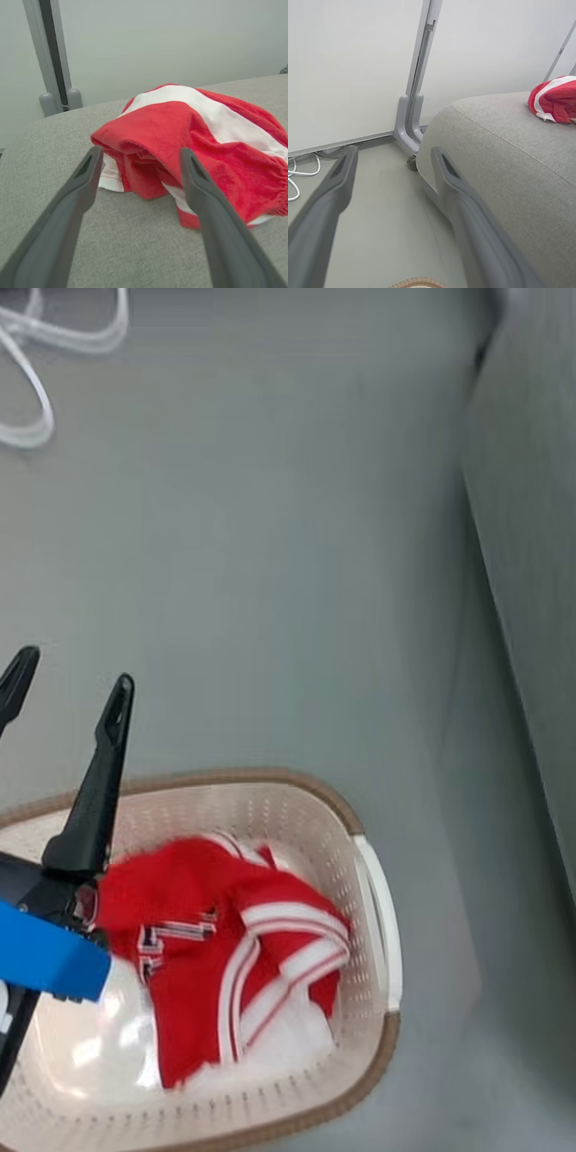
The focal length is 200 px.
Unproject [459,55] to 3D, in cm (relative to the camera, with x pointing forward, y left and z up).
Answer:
(80.0, -10.9, 35.8)

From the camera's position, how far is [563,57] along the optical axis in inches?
49.45

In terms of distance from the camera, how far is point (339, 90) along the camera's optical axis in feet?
1.845

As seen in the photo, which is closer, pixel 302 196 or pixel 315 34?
pixel 315 34

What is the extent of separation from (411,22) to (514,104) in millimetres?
396

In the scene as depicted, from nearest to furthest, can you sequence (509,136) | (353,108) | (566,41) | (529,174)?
(529,174), (509,136), (353,108), (566,41)

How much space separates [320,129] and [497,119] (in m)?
0.524

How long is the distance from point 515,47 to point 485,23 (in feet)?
0.901

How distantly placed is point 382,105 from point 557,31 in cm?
107.2

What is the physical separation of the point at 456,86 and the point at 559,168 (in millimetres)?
637

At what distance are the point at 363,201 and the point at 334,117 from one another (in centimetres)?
29.1

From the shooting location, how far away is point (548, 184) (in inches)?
13.67

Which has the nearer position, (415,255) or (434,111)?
(415,255)

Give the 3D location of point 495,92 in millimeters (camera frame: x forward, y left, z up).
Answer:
(1121, -340, 282)

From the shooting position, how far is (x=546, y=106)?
456 mm

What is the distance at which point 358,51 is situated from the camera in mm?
534

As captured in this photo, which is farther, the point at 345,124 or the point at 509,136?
the point at 345,124

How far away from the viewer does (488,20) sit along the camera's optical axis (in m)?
0.781

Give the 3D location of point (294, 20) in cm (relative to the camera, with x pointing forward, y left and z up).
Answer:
(39.5, 31.6, 28.8)

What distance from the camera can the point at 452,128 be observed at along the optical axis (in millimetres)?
476

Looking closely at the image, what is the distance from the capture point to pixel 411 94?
77.0cm

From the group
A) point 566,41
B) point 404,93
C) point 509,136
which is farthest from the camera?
point 566,41

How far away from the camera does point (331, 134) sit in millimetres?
629
